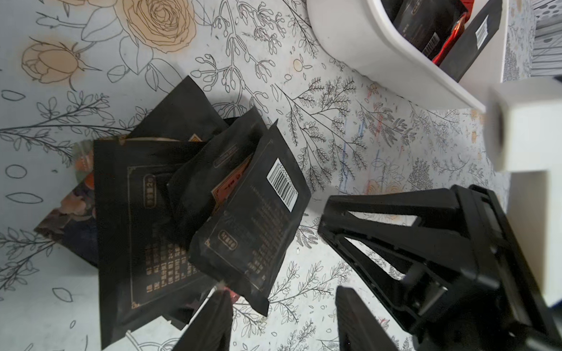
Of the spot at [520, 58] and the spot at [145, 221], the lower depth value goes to the spot at [145, 221].
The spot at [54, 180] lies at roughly 0.110 metres from the camera.
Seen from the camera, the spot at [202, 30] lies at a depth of 0.142 metres.
